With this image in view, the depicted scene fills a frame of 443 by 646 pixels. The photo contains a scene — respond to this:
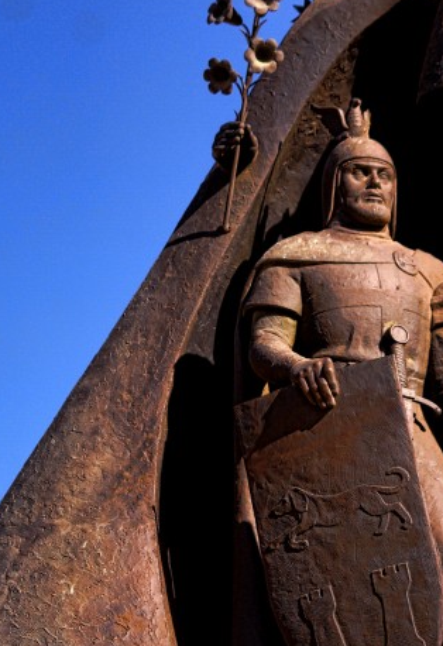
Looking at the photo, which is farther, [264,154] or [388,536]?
[264,154]

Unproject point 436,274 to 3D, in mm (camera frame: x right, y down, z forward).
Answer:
(989, -224, 9732)

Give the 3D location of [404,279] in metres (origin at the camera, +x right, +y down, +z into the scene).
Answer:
(0.82, -0.19, 9.49)

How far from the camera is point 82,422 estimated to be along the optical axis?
31.4ft

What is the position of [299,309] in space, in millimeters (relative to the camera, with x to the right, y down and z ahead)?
(349, -60, 9442)

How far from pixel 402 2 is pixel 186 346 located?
7.07 ft

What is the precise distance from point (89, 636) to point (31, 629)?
0.82ft

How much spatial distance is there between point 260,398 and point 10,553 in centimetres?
130

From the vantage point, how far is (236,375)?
959cm

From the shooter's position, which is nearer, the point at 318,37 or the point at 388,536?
the point at 388,536

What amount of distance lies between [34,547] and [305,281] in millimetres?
1676

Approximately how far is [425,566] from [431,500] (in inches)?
22.1

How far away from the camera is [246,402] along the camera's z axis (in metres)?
9.06

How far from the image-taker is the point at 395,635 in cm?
841

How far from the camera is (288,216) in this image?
10.4m

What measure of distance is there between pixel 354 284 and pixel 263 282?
0.43 meters

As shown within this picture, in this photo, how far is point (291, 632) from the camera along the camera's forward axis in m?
8.63

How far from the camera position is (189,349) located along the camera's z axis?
32.2ft

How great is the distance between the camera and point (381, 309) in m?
9.32

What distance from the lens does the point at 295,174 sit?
10.4 metres
